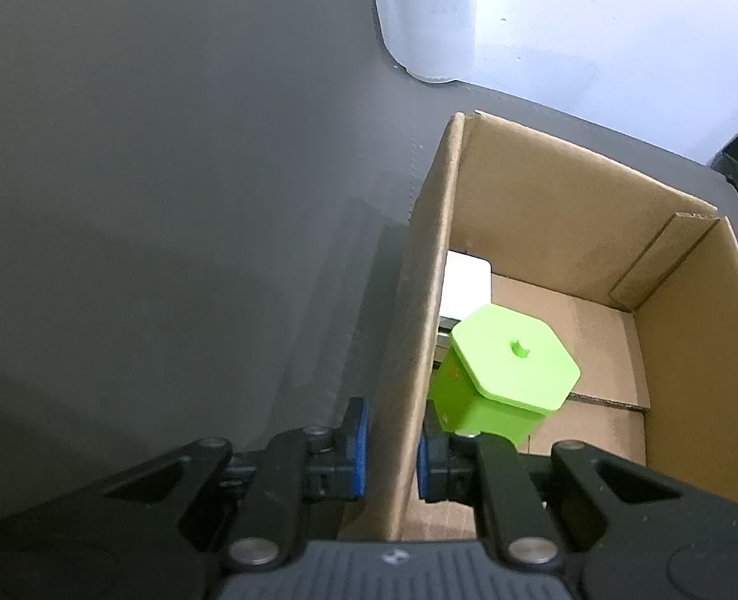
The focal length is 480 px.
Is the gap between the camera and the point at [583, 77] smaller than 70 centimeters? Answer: Yes
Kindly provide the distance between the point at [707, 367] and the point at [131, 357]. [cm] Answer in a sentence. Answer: A straight line from the point at [707, 367] to the point at [131, 357] would be 24.8 centimeters long.
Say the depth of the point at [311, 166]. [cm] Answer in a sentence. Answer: The point at [311, 166] appears at a camera distance of 23.6 centimeters.
